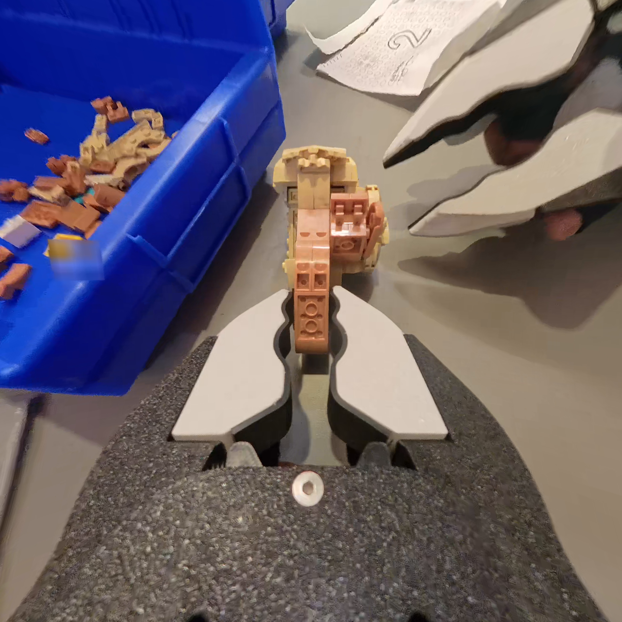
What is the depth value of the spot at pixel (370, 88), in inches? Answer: 9.9 in
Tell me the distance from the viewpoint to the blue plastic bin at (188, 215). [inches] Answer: 5.1 in
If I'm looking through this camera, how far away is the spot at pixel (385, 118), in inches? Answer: 9.3 in
